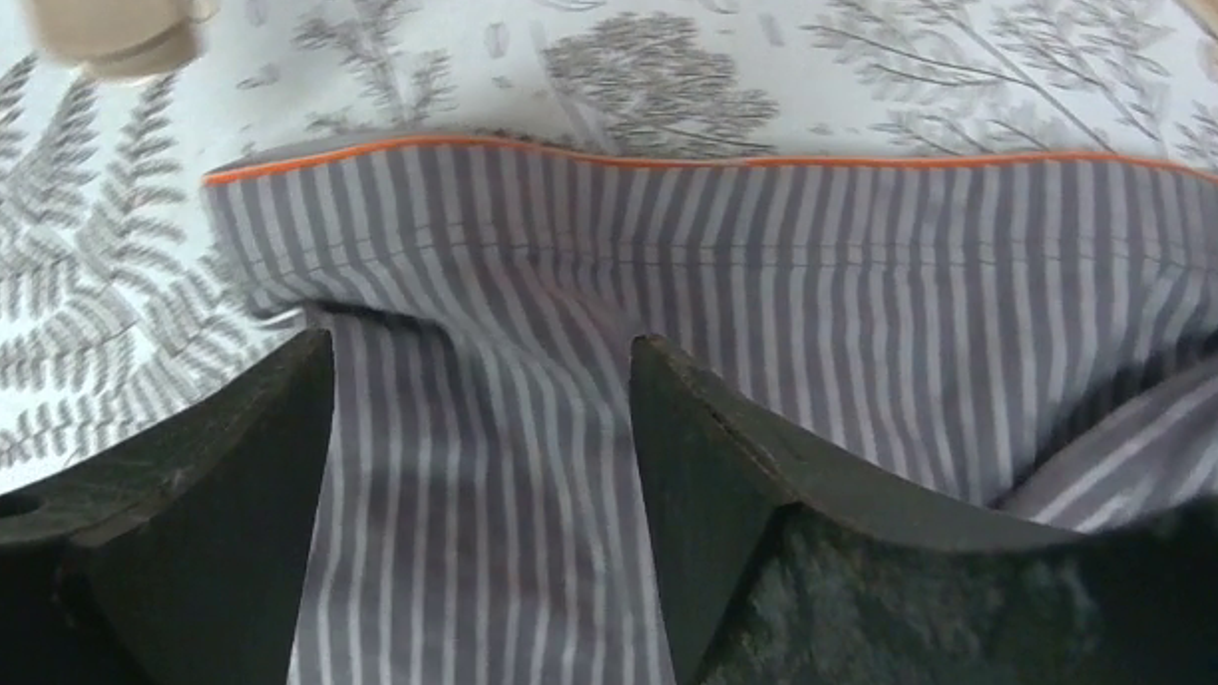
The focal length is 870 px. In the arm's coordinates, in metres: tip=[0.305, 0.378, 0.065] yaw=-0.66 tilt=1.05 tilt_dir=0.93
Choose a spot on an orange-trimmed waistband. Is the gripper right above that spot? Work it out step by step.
Orange-trimmed waistband: pixel (747, 166)
Going straight down, the gripper lands at: (489, 362)
Gap right in the image ≈ 0.062 m
Gap up in the image ≈ 0.048 m
Image right, in the arm's axes = (cos(yaw), sin(yaw)) = (cos(-0.66), sin(-0.66)) = (0.790, -0.613)
Image up, in the arm's axes = (-sin(yaw), cos(yaw)) = (0.613, 0.790)
Move = gap right * image right + gap up * image up = 0.062 * (0.790, -0.613) + 0.048 * (0.613, 0.790) = (0.078, 0.000) m
Target = tip + move = (0.305, 0.378) + (0.078, 0.000) = (0.383, 0.378) m
Distance to move = sqrt(0.078^2 + 0.000^2) = 0.078 m
Lined up (within 0.02 m)? 0.078 >= 0.02, so no
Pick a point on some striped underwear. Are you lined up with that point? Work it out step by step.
Striped underwear: pixel (747, 279)
Going straight down, the gripper lands at: (489, 362)
Gap right in the image ≈ 0.062 m
Gap up in the image ≈ 0.021 m
Image right, in the arm's axes = (cos(yaw), sin(yaw)) = (cos(-0.66), sin(-0.66)) = (0.790, -0.613)
Image up, in the arm's axes = (-sin(yaw), cos(yaw)) = (0.613, 0.790)
Move = gap right * image right + gap up * image up = 0.062 * (0.790, -0.613) + 0.021 * (0.613, 0.790) = (0.062, -0.021) m
Target = tip + move = (0.305, 0.378) + (0.062, -0.021) = (0.367, 0.357) m
Distance to move = sqrt(0.062^2 + (-0.021)^2) = 0.065 m
Lined up (within 0.02 m)? 0.065 >= 0.02, so no
